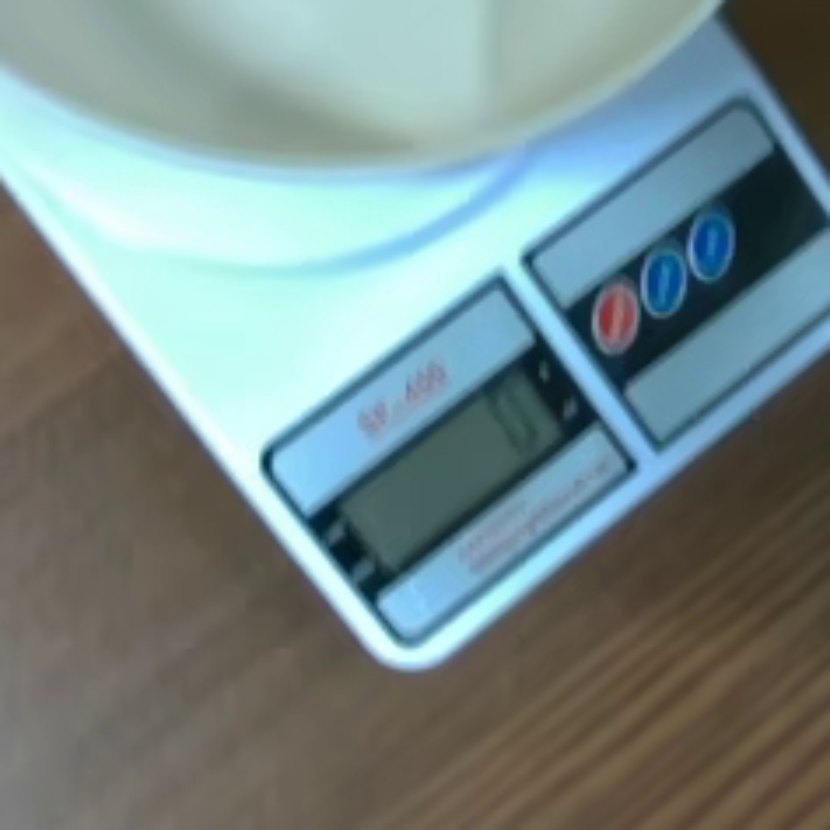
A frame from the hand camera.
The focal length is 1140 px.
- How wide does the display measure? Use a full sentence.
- The display is approximately 2.0 centimetres in width.
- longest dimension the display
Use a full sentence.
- End to end, the display spans about 5.0 centimetres.
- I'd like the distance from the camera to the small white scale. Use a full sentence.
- The distance between the camera and the small white scale comes out to 25.2 centimetres.
